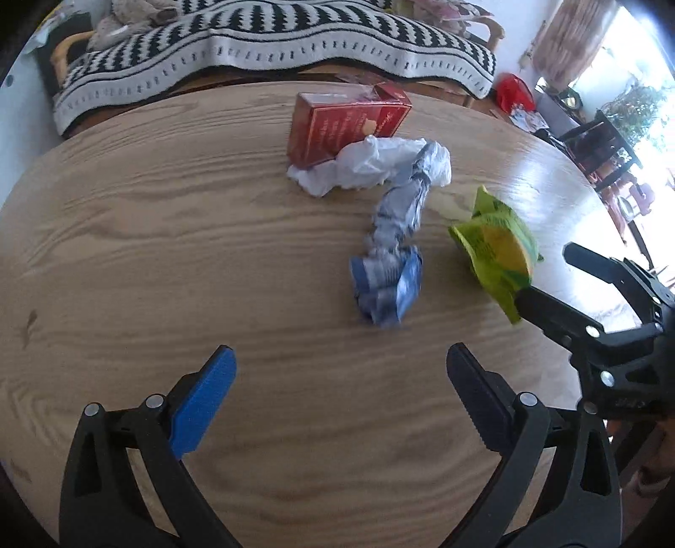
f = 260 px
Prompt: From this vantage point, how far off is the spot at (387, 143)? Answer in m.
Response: 0.161

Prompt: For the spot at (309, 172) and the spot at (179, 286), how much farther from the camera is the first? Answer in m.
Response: 0.046

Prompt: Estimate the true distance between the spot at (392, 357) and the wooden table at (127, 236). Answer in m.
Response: 0.201

